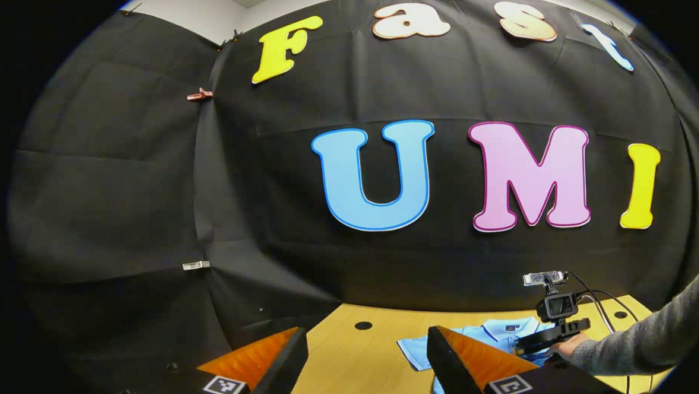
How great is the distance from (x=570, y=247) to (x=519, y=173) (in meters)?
0.297

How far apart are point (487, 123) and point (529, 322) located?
2.150ft

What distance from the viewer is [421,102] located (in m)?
0.597

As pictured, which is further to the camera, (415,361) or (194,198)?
(194,198)

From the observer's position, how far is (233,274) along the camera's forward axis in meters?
0.740

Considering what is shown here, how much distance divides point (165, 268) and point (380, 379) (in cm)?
72.5

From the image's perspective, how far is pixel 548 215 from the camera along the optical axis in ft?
1.602

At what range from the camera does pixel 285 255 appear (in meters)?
0.809

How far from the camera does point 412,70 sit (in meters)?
0.592

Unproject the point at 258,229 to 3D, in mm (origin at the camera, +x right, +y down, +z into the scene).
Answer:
(-322, 123, 810)

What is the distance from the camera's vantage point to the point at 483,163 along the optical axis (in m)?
0.553

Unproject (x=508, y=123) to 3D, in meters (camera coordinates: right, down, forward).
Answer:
(0.407, -0.232, 0.511)

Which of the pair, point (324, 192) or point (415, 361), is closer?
point (415, 361)

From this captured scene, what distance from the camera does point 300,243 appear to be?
2.569ft

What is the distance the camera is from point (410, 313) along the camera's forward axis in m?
0.688

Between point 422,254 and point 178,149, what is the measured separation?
34.67 inches

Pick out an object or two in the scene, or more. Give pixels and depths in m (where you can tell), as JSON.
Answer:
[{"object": "grey sleeve", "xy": [649, 338]}, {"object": "table", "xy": [353, 391], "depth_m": 0.357}]
